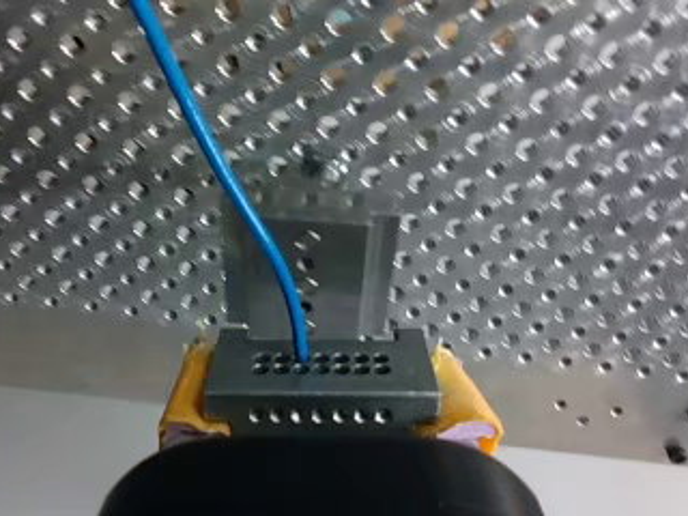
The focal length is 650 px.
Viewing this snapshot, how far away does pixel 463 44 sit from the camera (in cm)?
24.4

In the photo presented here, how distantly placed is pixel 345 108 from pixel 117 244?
127mm

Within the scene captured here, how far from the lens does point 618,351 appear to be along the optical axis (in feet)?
1.078

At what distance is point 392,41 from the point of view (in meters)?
0.244

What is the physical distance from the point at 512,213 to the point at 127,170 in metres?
0.167

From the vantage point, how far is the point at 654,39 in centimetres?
24.1

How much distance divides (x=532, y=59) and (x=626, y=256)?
105 millimetres

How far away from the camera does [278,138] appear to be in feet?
0.876

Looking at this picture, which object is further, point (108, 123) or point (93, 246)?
point (93, 246)

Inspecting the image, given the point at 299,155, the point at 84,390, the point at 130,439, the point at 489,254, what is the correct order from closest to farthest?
the point at 299,155, the point at 489,254, the point at 84,390, the point at 130,439

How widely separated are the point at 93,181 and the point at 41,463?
0.222 m

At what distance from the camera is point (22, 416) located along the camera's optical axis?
14.97 inches

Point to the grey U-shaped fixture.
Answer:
[312, 263]

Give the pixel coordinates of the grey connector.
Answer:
[323, 377]

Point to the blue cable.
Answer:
(209, 140)

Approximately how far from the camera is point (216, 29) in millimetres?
242

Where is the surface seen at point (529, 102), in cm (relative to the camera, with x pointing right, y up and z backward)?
(7.1, 6.0, -25.6)

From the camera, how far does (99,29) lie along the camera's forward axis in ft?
0.799

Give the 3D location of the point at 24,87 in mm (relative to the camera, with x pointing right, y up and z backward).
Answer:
(-129, 69, -258)

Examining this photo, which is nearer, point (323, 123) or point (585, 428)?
point (323, 123)
